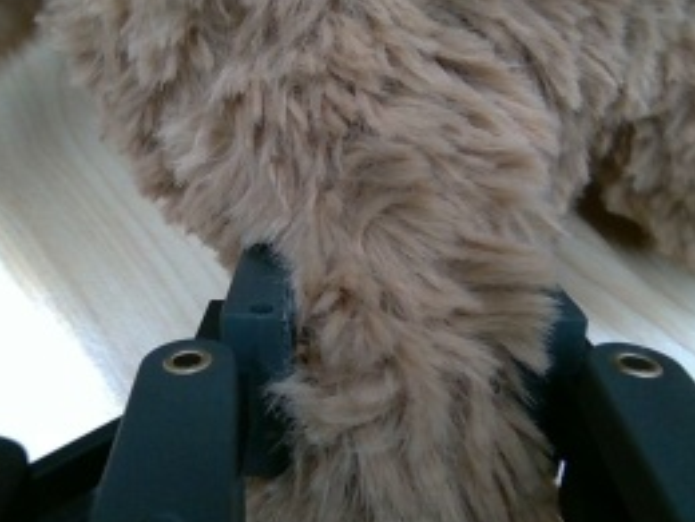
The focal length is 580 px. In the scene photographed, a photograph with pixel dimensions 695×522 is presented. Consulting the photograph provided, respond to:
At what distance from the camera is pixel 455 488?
75mm

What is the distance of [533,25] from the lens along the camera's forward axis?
0.288ft

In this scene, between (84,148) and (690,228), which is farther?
(84,148)

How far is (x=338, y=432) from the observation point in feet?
0.248

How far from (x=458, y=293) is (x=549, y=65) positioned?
39 mm

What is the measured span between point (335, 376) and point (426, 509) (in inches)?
0.79

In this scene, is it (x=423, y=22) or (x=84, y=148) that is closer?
(x=423, y=22)

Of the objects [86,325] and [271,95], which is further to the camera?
[86,325]

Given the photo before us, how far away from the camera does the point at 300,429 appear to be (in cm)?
7.7

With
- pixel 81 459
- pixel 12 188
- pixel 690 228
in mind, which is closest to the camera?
pixel 81 459

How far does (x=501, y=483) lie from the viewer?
76 mm

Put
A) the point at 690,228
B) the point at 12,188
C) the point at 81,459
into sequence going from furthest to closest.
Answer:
the point at 12,188 → the point at 690,228 → the point at 81,459

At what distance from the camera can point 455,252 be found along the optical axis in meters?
0.080

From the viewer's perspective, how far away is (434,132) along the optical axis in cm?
8.1

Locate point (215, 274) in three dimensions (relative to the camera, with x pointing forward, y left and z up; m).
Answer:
(0.158, 0.036, -0.004)

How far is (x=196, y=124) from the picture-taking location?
8.7 centimetres

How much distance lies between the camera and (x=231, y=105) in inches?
3.36

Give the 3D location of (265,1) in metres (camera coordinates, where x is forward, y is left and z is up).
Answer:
(0.082, 0.012, 0.037)

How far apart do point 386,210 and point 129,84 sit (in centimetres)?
4.4

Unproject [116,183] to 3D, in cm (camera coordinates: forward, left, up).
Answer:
(16.6, 6.7, 2.2)

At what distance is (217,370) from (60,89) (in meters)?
0.145

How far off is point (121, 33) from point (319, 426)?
0.064 meters
